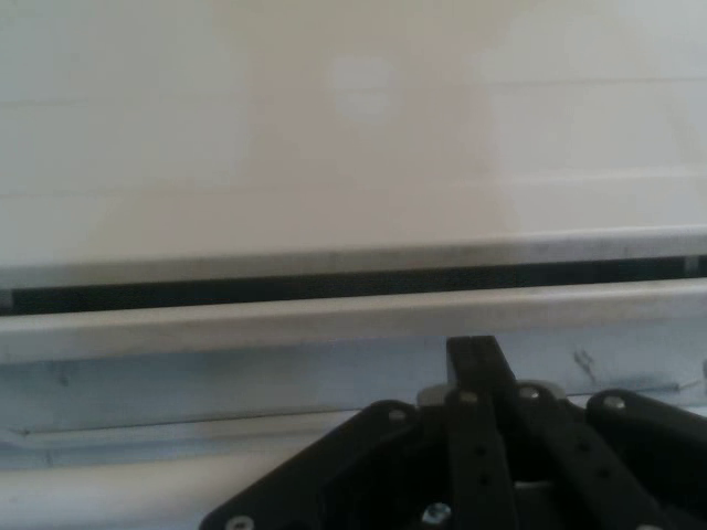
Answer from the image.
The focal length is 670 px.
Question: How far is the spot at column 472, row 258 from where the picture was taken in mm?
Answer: Seen from the camera, the spot at column 472, row 258 lies at a depth of 193 mm.

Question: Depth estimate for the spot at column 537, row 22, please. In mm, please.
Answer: The distance from the camera to the spot at column 537, row 22 is 219 mm.

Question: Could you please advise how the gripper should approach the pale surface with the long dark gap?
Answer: Slowly and gently, avoiding scratches.

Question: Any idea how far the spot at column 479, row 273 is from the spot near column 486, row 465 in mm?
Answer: distance from the spot at column 479, row 273 to the spot near column 486, row 465 is roughly 95 mm

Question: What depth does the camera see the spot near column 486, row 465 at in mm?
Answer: From the lens, the spot near column 486, row 465 is about 107 mm away.

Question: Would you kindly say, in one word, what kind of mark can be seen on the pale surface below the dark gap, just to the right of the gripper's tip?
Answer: Smudge

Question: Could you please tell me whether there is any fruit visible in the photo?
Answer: No, there is no fruit visible.

